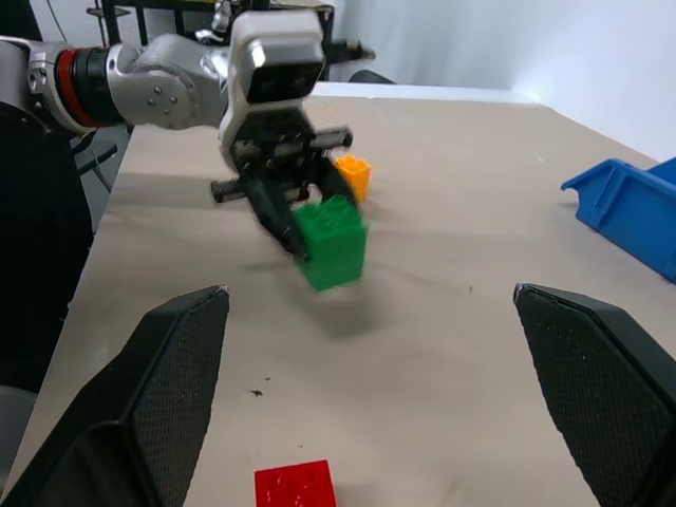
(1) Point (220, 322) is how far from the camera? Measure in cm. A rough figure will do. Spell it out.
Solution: Nine centimetres.
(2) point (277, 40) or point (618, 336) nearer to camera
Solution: Point (618, 336).
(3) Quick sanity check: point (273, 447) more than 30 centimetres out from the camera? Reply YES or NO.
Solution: NO.
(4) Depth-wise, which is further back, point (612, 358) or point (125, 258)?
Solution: Point (125, 258).
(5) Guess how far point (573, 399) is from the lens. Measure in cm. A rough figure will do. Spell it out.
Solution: Eight centimetres.
